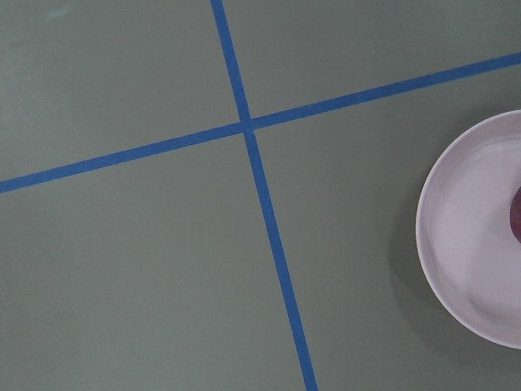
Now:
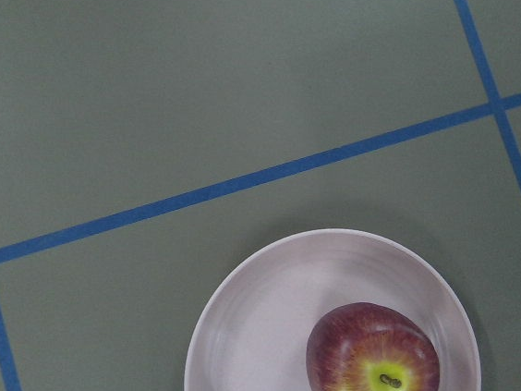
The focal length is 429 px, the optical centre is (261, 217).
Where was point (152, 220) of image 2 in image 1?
[381, 100]
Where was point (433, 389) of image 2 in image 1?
out of view
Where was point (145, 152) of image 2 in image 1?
[377, 45]
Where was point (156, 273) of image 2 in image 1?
[382, 143]
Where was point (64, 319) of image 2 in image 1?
[309, 174]
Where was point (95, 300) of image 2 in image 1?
[334, 161]
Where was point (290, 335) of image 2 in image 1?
[490, 198]
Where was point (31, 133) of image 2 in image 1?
[288, 26]
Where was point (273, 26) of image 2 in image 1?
out of view
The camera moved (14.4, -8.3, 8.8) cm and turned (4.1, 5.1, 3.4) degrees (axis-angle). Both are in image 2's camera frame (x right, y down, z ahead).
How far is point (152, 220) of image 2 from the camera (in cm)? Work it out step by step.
In image 1: (381, 100)
Lens distortion: small
With the camera's turn undone = (381, 100) rotated by (-4.1, -5.1, -3.4) degrees = (333, 129)
Parallax in x = 333 - 152 = 181 px
Pixels from centre = 333 - 261 = 72 px
Depth = (focal length × move right - pixels from centre × move ahead) / parallax = (429 × 14.4 - 72 × 8.8) / 181 = (6177.6 - 633.6) / 181 = 5544 / 181 = 30.6 cm
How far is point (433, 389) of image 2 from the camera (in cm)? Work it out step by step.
In image 1: out of view, so can't triangulate
Estimated depth ≈ 24.1 cm
